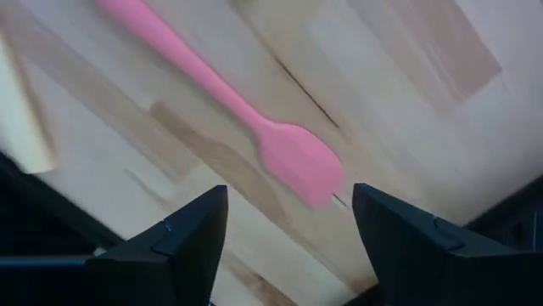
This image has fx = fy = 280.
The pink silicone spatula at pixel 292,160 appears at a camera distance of 7.6 in.
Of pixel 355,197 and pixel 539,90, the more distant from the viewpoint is pixel 539,90.
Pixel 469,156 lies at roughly 7.3 in from the camera.
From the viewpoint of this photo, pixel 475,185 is 7.6 in away.
